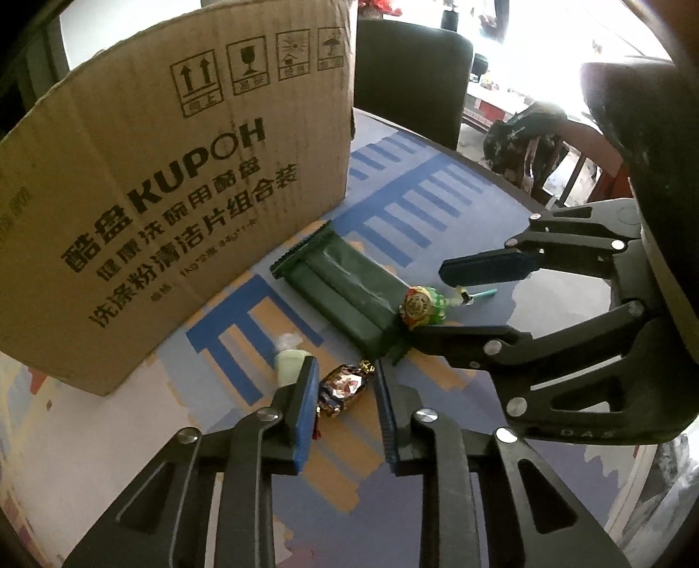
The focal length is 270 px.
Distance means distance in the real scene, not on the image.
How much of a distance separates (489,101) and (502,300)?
1873 mm

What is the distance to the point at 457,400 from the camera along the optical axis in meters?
0.129

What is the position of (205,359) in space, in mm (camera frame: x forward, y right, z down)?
(137, -81, 36)

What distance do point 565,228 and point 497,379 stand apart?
9.6 centimetres

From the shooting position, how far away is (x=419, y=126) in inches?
19.92

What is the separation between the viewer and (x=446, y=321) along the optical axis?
151 mm

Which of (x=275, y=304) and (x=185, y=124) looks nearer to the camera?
(x=185, y=124)

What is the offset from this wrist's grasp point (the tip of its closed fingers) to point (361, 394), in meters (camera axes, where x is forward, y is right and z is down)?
(0.000, 0.008, 0.015)

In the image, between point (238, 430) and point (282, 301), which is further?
point (282, 301)

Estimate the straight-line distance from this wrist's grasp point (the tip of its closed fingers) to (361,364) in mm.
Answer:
8

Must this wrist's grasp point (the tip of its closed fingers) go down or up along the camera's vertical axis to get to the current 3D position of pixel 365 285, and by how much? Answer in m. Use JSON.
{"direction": "up", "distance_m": 0.041}

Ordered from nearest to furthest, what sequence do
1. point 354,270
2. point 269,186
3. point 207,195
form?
point 207,195
point 269,186
point 354,270

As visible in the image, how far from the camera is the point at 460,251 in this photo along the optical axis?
6.92 inches

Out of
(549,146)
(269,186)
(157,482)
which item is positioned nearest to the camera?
(157,482)

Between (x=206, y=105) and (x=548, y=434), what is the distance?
15.7 centimetres

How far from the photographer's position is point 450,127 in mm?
473

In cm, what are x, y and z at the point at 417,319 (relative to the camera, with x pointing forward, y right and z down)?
(12.9, 3.5, 1.1)

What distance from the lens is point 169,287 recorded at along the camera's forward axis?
11.8 cm

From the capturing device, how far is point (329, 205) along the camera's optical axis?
18.1 centimetres

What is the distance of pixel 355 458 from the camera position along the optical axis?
116 millimetres

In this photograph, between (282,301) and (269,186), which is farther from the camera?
(282,301)

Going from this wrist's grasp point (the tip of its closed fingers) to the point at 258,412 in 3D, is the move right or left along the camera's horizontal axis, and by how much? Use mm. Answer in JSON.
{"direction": "left", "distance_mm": 27}

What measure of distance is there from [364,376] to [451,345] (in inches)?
1.66

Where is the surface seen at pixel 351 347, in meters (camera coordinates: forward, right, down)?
(0.143, 0.003, 0.027)

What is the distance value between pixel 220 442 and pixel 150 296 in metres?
0.088

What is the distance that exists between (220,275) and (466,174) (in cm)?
23.0

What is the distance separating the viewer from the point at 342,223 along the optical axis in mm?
185
